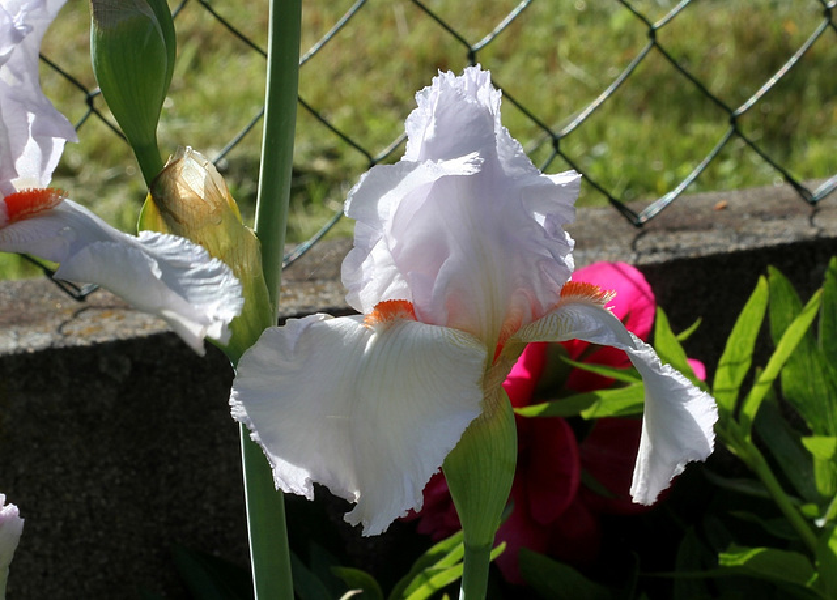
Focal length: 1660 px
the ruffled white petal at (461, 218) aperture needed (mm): 60
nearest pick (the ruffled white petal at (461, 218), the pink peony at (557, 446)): ruffled white petal
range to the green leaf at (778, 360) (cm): 65.3
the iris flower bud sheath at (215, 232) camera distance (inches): 17.4
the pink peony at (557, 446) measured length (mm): 134
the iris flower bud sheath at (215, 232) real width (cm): 2.4
